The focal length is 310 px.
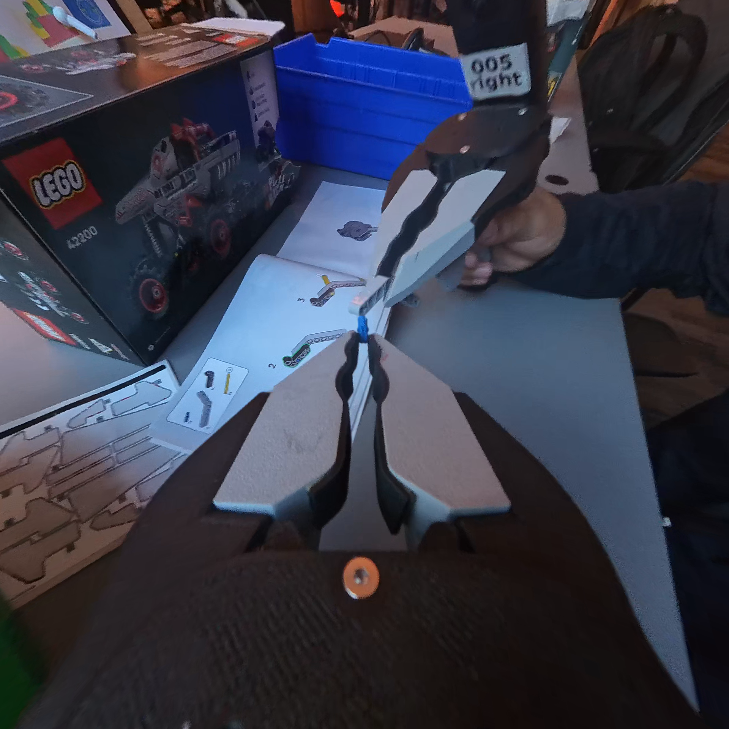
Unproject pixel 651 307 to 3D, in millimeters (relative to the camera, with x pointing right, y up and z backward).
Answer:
(1409, 279, -1501)

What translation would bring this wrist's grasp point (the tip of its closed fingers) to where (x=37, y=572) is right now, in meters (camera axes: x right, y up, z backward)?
(-0.167, -0.121, -0.004)

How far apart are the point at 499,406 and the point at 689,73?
130.5 centimetres

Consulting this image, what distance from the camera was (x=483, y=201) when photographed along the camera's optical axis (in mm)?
170

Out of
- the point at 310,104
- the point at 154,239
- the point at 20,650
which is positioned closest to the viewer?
the point at 20,650

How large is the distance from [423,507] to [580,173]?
658 millimetres

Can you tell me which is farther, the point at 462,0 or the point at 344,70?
the point at 344,70

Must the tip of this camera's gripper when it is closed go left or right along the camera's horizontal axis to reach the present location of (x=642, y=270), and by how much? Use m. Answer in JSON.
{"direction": "right", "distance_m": 0.258}

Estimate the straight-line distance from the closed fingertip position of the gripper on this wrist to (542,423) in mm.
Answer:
165

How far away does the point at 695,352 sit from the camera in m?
1.360

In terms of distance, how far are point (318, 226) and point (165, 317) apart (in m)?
0.200

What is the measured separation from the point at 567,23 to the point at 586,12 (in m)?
0.030

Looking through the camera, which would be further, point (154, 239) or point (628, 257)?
point (628, 257)

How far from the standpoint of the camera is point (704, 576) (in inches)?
8.37

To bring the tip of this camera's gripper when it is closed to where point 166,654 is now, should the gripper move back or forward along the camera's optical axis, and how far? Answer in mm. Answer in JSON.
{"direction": "back", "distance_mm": 110}

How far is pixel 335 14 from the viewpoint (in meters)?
3.119

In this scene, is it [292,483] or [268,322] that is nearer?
[292,483]

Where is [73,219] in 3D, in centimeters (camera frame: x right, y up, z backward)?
(-14.6, 7.3, -15.4)

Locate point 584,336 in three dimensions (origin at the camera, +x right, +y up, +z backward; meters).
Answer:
(0.205, 0.026, -0.286)

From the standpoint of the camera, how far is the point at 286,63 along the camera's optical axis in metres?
0.441

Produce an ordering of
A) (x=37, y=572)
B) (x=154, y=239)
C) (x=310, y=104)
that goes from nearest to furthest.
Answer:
(x=37, y=572), (x=154, y=239), (x=310, y=104)

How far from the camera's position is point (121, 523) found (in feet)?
0.563

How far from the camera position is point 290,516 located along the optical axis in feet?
0.213

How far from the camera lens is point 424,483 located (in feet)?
0.225

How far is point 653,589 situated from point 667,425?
20.9 cm

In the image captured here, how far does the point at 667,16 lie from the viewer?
31.32 inches

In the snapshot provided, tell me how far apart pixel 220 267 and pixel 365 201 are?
0.213 m
